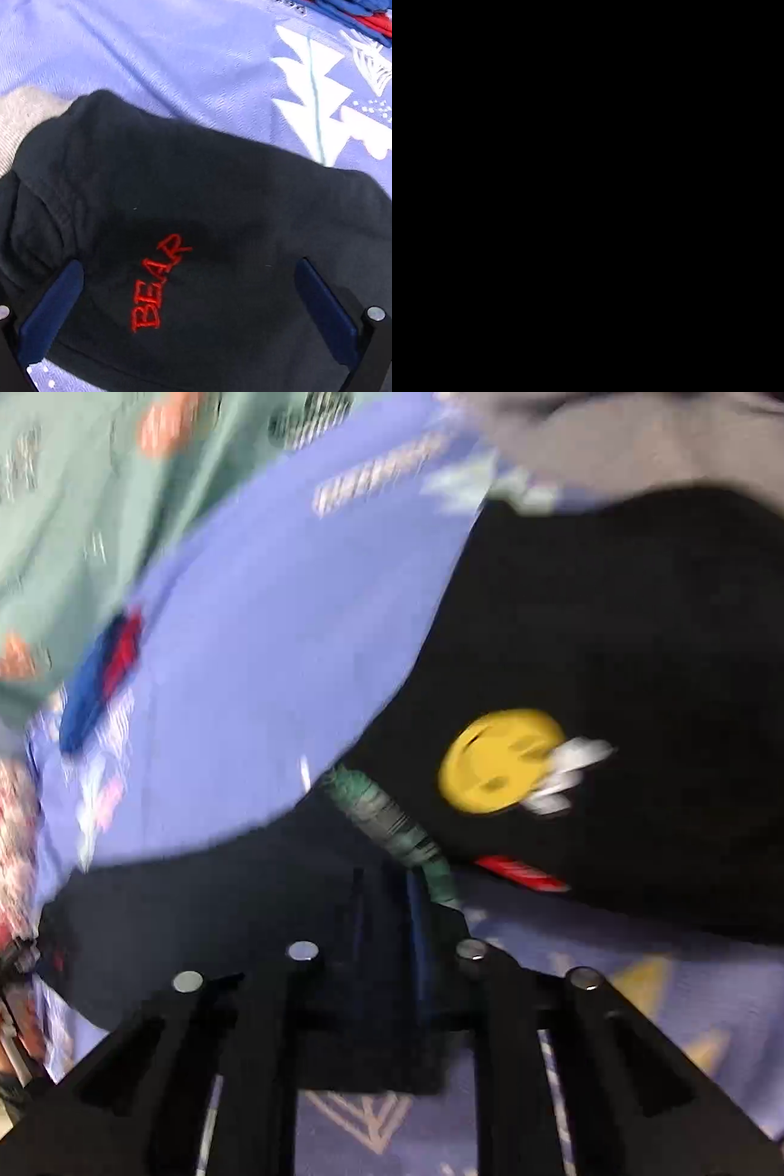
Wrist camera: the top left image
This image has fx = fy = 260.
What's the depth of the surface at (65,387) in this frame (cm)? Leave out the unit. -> 10.2
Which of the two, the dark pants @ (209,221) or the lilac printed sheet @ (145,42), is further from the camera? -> lilac printed sheet
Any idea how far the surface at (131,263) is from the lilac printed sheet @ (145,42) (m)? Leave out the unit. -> 0.167
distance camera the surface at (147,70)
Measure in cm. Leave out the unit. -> 17.4
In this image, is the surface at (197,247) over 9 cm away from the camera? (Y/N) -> Y.
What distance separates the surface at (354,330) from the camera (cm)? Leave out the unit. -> 6.2
